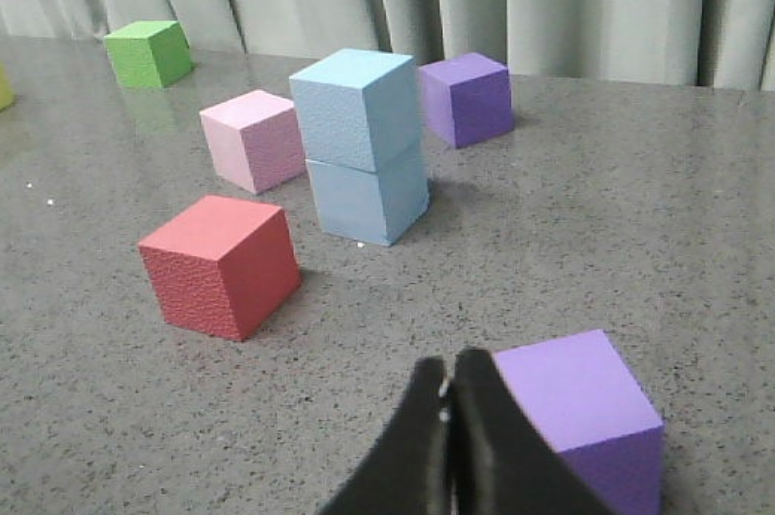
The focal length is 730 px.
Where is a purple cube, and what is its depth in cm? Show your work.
Location: (467, 88)
Endpoints: (457, 57), (478, 141)
Apparent span = sqrt((478 - 457)^2 + (141 - 57)^2) = 87 px
True span ≈ 7.8 cm
Depth = focal length * true span / apparent span = 730 * 7.8 / 87 = 65.4 cm
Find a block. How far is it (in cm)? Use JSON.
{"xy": [221, 264], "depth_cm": 41.5}
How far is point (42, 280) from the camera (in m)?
0.523
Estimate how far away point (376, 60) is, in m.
0.497
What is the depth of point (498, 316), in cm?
44.0
